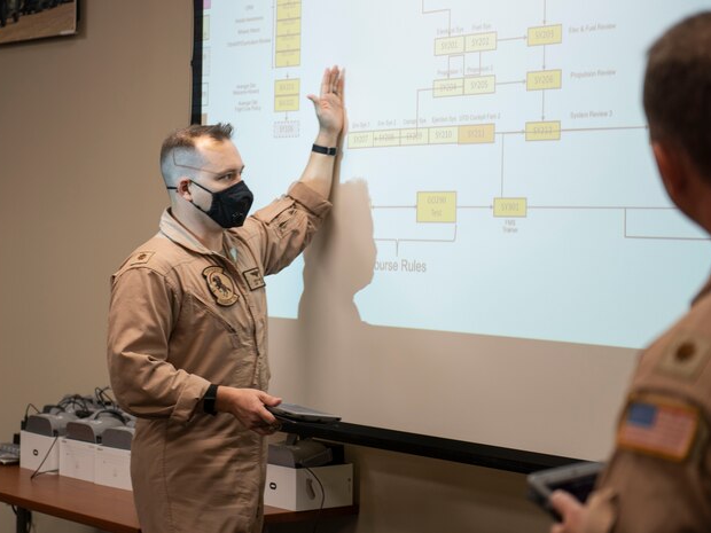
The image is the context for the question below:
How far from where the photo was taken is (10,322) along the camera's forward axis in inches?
166

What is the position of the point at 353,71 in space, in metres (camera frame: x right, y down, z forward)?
(-0.01, -0.57, 2.81)

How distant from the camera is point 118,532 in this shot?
277 cm

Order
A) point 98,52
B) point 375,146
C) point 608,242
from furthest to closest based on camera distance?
point 98,52
point 375,146
point 608,242

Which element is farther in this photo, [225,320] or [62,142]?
[62,142]

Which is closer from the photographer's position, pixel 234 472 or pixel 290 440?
pixel 234 472

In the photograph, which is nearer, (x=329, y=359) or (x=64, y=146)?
(x=329, y=359)

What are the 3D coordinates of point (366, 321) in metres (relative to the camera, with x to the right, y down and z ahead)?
(0.03, 0.16, 2.81)

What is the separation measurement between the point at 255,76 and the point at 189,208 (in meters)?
0.70

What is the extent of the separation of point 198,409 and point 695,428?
1625 mm

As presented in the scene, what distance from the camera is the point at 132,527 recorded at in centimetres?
273

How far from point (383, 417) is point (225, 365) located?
54cm

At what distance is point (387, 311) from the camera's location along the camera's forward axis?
9.04 feet

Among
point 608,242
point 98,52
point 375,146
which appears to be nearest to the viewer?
point 608,242

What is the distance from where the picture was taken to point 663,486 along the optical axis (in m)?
0.94

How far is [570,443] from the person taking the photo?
93.9 inches

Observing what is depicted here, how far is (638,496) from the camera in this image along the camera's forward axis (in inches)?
37.6

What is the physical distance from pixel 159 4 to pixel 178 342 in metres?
1.68

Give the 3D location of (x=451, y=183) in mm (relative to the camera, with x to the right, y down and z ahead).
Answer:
(261, -225, 2593)

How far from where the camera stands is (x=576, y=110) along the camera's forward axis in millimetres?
2345

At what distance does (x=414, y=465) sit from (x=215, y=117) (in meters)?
1.34

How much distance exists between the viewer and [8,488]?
3.19 metres

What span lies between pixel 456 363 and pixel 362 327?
0.34 m
